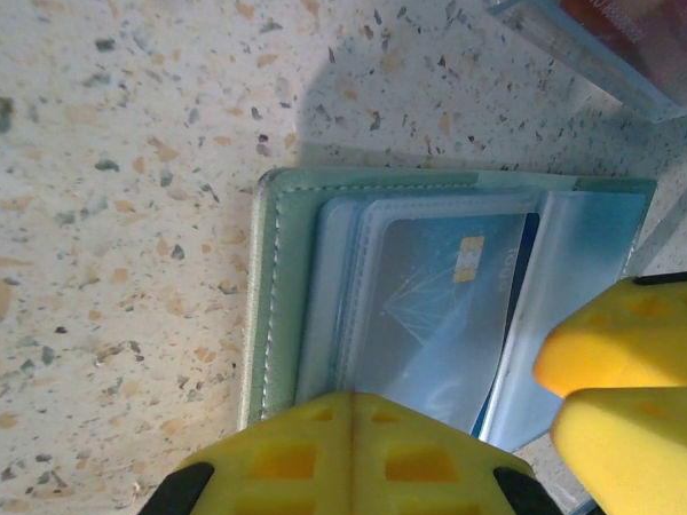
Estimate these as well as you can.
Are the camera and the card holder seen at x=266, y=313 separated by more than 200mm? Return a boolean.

false

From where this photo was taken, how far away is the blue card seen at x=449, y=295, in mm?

101mm or so.

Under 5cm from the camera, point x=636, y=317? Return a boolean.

false

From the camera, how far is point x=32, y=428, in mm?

It's about 69mm away.

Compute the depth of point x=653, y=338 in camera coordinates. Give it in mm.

I'd say 105mm.

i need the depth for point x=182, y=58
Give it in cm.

I'd estimate 6.4cm.

